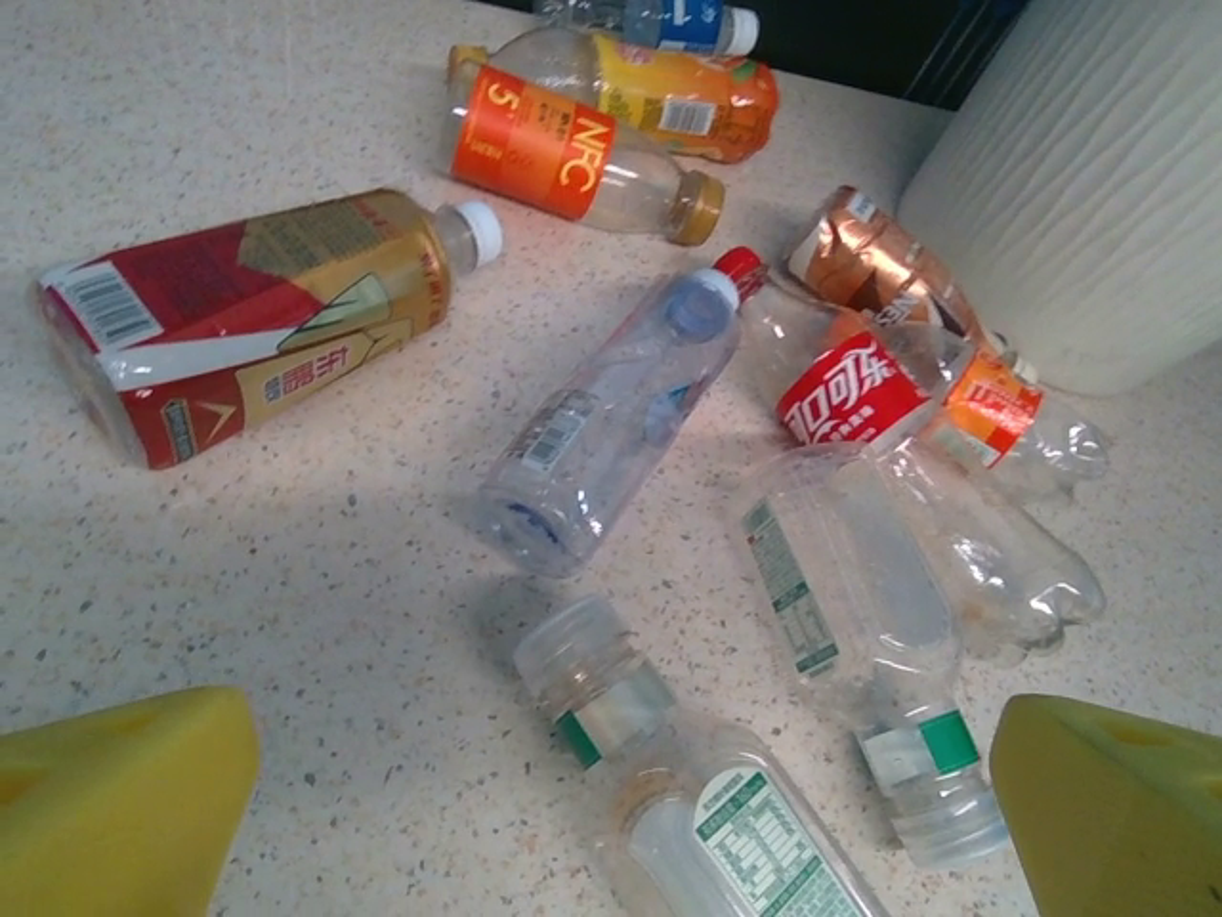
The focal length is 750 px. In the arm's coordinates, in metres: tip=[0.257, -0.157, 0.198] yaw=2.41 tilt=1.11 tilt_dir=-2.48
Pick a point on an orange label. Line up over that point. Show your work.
Orange label: at (537, 148)
Where the gripper would land: (430, 875)
Offset right in the image: about -0.002 m
Offset up in the image: about 0.322 m
Image right, in the arm's axes = (cos(yaw), sin(yaw)) = (cos(2.41), sin(2.41)) = (-0.744, 0.668)
Image up, in the arm's axes = (-sin(yaw), cos(yaw)) = (-0.668, -0.744)
Move = offset right * image right + offset up * image up = -0.002 * (-0.744, 0.668) + 0.322 * (-0.668, -0.744) = (-0.214, -0.241) m
Target = tip + move = (0.257, -0.157) + (-0.214, -0.241) = (0.043, -0.398) m
Distance to move = sqrt((-0.214)^2 + (-0.241)^2) = 0.322 m
Lined up to begin with (within 0.02 m)? 0.322 >= 0.02, so no
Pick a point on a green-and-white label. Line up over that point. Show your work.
Green-and-white label: at (804, 625)
Where the gripper would land: (430, 875)
Offset right in the image: about 0.129 m
Offset up in the image: about 0.090 m
Image right, in the arm's axes = (cos(yaw), sin(yaw)) = (cos(2.41), sin(2.41)) = (-0.744, 0.668)
Image up, in the arm's axes = (-sin(yaw), cos(yaw)) = (-0.668, -0.744)
Move = offset right * image right + offset up * image up = 0.129 * (-0.744, 0.668) + 0.090 * (-0.668, -0.744) = (-0.156, 0.019) m
Target = tip + move = (0.257, -0.157) + (-0.156, 0.019) = (0.101, -0.138) m
Distance to move = sqrt((-0.156)^2 + 0.019^2) = 0.157 m
Lined up to begin with (within 0.02 m)? 0.157 >= 0.02, so no
